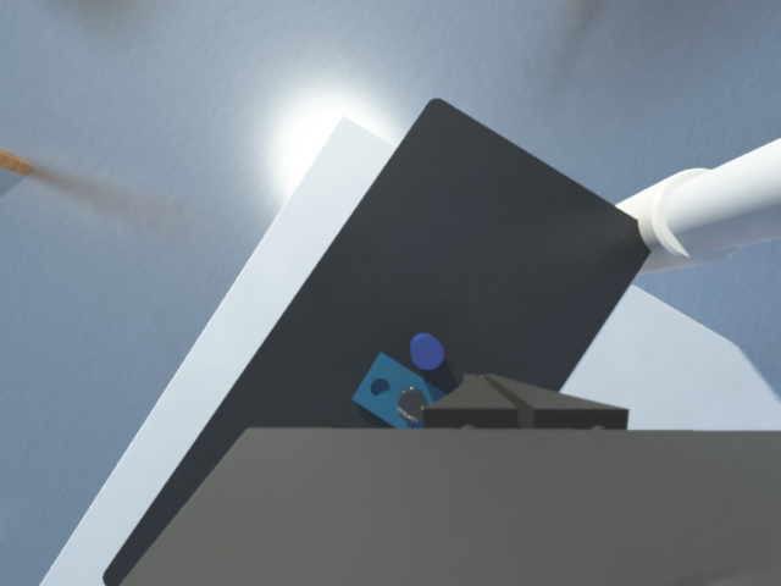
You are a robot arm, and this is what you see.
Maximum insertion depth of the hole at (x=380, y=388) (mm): 7 millimeters
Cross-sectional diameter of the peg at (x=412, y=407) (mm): 26 millimeters
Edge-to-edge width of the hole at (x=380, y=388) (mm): 19 millimeters
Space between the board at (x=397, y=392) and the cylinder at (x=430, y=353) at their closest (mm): 13 millimeters
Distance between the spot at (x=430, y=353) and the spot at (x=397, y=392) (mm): 66 millimeters
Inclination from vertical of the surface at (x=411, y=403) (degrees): 90°
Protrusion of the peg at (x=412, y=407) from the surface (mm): 23 millimeters
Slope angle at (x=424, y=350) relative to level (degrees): 0°
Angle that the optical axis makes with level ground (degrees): 85°
